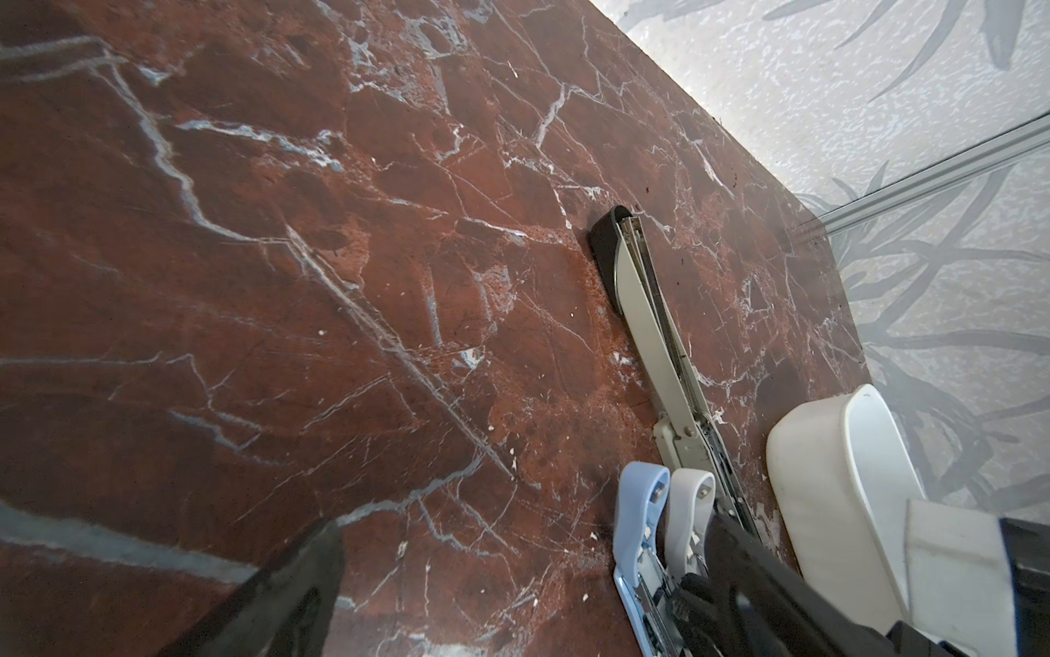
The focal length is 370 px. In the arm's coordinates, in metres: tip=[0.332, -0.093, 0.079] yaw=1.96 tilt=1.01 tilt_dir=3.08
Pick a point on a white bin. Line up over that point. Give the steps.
White bin: pixel (844, 480)
Going straight down, the gripper lands at: (419, 524)
Gap right in the image ≈ 0.290 m
Gap up in the image ≈ 0.017 m
Image right, in the arm's axes = (cos(yaw), sin(yaw)) = (cos(1.96), sin(1.96)) = (-0.379, 0.925)
Image up, in the arm's axes = (-sin(yaw), cos(yaw)) = (-0.925, -0.379)
Move = gap right × image right + gap up × image up = 0.290 × (-0.379, 0.925) + 0.017 × (-0.925, -0.379) = (-0.126, 0.262) m
Target = tip + move = (0.332, -0.093) + (-0.126, 0.262) = (0.206, 0.169) m
Distance to move = √((-0.126)² + 0.262²) = 0.291 m
Lined up before the move (within 0.02 m)? 0.291 ≥ 0.02, so no
